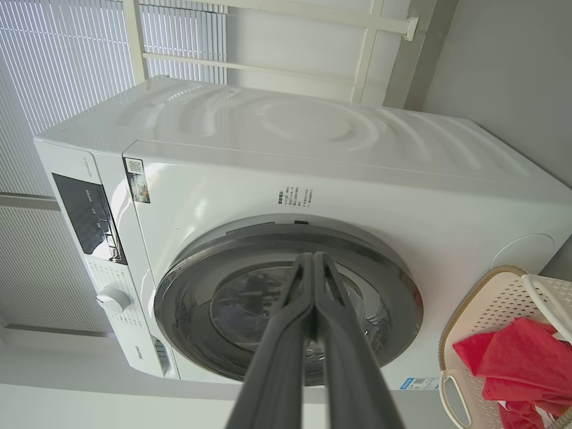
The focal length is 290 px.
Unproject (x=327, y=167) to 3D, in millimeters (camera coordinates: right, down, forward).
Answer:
(56, -65, 399)

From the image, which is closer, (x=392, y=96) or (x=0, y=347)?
(x=392, y=96)

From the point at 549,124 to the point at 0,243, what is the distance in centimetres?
227.2

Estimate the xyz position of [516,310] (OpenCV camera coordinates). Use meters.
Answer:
(0.394, 0.165, 0.469)

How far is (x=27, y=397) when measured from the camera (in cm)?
161.5

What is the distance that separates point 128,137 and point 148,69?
0.80m

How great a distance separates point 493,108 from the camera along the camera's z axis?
642 mm

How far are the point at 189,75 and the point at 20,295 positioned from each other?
173.9 cm

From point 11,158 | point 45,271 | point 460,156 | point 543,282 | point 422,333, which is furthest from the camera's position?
point 45,271

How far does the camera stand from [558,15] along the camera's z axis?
476 mm

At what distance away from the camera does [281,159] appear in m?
0.40

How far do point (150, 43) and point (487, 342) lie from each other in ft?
4.24

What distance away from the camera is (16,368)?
175.0 cm

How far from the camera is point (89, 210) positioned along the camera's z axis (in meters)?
0.45

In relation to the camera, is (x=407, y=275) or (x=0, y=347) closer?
(x=407, y=275)

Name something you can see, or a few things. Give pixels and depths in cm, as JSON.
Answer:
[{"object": "machine", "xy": [311, 179], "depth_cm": 38.2}]

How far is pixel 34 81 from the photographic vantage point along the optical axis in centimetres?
111.4

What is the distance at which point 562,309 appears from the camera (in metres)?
0.32
